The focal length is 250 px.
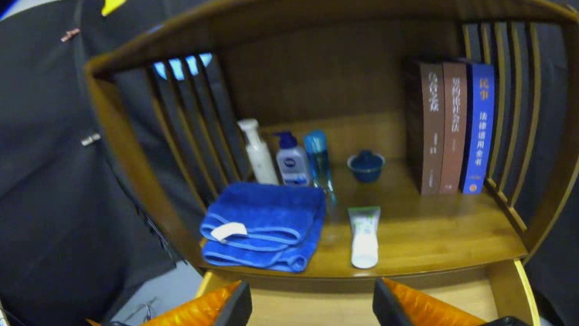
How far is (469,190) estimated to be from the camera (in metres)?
0.37

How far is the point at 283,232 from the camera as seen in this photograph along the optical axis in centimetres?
33.6

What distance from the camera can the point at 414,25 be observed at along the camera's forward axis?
0.39 m

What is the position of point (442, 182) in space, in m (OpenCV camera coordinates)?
(0.268, 0.035, 0.387)

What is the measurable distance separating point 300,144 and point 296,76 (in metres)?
0.18

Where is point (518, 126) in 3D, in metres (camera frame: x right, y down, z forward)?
(0.340, -0.075, 0.262)

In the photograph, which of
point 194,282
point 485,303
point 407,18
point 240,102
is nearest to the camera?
point 485,303

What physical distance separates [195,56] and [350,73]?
309 mm

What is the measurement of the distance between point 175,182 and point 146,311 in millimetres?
780

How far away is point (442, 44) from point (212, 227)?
570mm

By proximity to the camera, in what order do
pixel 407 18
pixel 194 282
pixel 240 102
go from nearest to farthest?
pixel 407 18
pixel 240 102
pixel 194 282

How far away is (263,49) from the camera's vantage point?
0.48m

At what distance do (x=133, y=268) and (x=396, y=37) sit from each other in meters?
1.60

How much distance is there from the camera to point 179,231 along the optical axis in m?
0.34

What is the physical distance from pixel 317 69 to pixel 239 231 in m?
0.38

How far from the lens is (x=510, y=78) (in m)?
0.26

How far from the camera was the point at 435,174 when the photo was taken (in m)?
0.38

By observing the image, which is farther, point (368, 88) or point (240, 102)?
point (240, 102)

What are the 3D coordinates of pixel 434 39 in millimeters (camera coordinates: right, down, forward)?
(279, -294, 389)

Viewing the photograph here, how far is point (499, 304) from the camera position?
22.5 cm

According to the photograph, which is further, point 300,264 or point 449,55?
point 449,55

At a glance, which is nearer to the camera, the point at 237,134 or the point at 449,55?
the point at 449,55

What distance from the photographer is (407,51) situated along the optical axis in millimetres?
419
